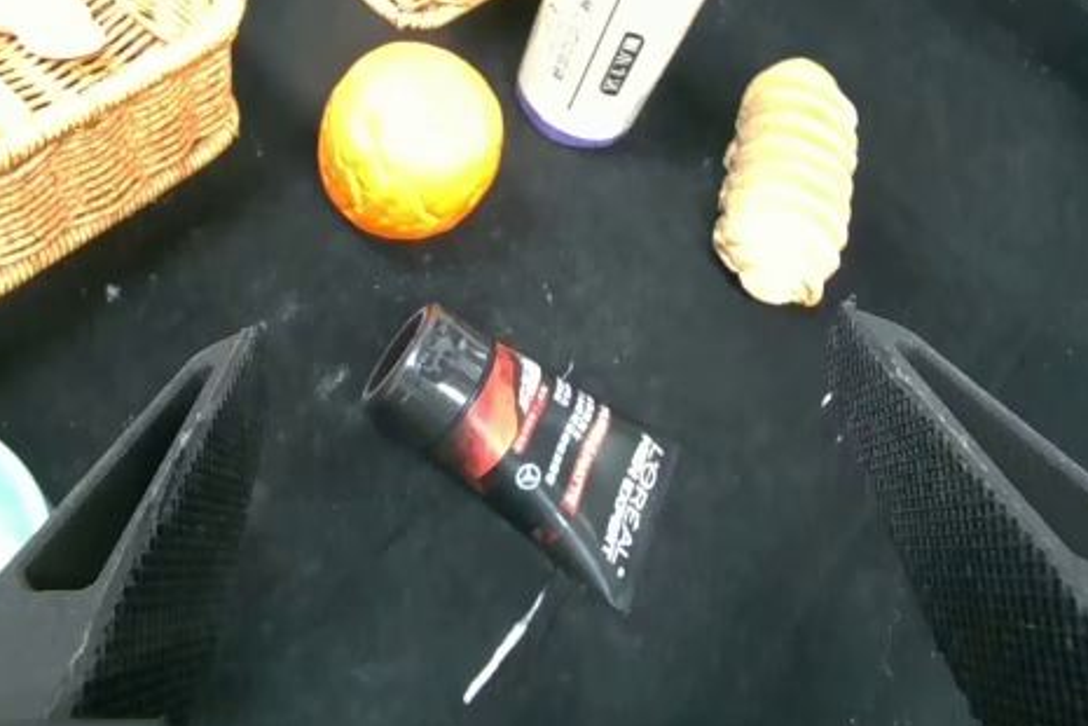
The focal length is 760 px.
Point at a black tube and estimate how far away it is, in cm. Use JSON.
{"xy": [565, 467], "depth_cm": 28.0}
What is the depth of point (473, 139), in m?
0.287
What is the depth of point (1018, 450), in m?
0.090
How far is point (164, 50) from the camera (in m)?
0.254
